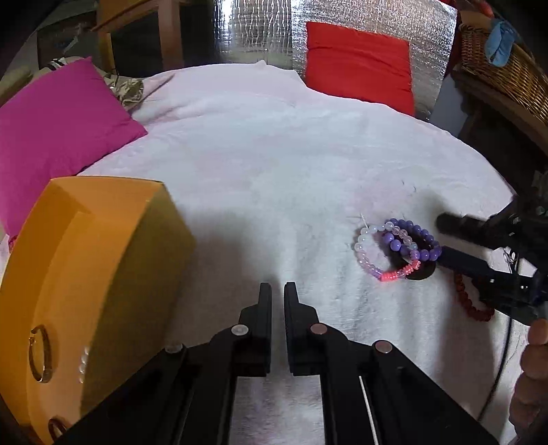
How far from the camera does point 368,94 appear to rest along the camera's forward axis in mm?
538

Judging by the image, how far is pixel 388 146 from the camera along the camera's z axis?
11.31 inches

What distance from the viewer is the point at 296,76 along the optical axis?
1.527ft

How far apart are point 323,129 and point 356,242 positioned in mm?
216

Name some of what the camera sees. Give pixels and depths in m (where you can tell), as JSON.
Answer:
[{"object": "magenta square cushion", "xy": [54, 129]}, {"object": "red square cushion", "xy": [358, 72], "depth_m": 0.530}, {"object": "rounded orange jewelry box", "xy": [92, 274]}, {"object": "white blanket", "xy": [274, 153], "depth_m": 0.253}]

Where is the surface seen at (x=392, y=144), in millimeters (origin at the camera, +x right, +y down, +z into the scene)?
(197, -132, 295)

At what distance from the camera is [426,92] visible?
61.3 cm

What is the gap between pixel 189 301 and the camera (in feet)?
0.436

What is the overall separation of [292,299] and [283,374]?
0.177ft

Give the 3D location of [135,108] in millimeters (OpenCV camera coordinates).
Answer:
(-349, -294, 391)

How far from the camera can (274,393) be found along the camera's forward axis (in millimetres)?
95

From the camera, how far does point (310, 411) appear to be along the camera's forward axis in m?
0.086

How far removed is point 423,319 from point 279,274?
120 mm

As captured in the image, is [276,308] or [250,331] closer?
[250,331]

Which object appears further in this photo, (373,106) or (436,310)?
(373,106)

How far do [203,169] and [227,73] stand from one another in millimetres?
364

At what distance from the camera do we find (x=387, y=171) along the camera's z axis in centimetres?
23.3

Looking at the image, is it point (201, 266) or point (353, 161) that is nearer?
point (201, 266)
